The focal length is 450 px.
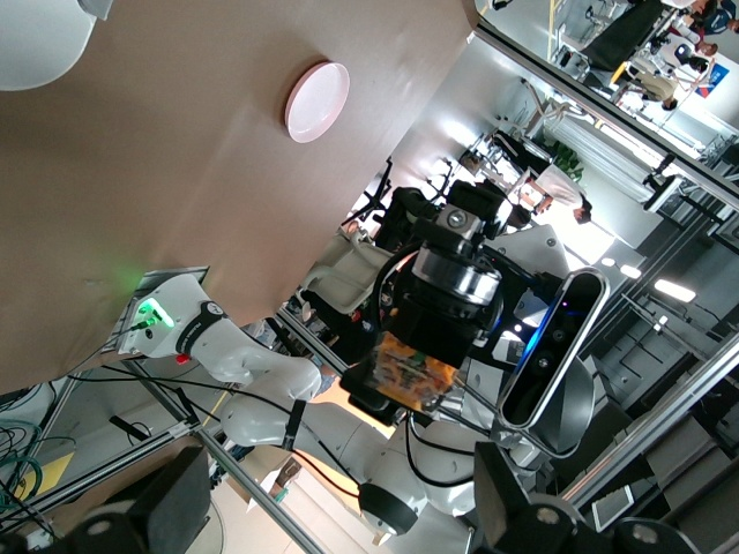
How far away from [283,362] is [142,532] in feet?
3.036

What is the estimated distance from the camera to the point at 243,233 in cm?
112.0

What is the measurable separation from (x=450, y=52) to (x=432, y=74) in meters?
0.091

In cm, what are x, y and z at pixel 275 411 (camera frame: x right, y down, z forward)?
(-19.4, 25.8, 88.9)

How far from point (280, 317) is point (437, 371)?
5.060ft

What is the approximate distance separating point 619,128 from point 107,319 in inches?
60.47

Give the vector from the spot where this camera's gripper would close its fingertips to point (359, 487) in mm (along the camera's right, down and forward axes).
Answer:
(-13, 302, 625)

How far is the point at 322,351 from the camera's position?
1798 mm

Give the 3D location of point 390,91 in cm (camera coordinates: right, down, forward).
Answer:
(5.0, -53.4, 125.2)

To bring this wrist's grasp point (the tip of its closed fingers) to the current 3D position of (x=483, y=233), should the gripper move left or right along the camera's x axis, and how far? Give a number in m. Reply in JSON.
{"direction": "right", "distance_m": 0.086}

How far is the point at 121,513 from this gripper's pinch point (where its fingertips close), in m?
0.075

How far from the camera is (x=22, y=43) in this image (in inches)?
13.29

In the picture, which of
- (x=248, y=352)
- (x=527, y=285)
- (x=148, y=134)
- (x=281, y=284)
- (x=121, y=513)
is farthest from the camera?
(x=281, y=284)

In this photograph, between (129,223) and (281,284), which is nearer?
(129,223)

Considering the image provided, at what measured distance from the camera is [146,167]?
0.727 m

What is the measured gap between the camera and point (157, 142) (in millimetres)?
712

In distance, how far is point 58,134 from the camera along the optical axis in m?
0.574

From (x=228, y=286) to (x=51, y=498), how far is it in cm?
83.4

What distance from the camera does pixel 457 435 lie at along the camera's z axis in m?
0.693

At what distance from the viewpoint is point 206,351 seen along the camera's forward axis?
0.957 metres

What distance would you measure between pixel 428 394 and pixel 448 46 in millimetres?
1344

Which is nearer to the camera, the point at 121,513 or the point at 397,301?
the point at 121,513

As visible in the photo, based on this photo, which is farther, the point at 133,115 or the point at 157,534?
the point at 133,115

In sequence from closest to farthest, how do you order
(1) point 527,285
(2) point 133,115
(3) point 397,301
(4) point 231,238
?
(3) point 397,301
(1) point 527,285
(2) point 133,115
(4) point 231,238

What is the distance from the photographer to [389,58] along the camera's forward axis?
1.123 meters

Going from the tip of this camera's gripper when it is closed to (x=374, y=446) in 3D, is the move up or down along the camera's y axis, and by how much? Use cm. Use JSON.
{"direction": "down", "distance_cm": 25.0}

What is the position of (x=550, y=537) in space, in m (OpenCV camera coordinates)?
(0.038, 0.055, 0.096)
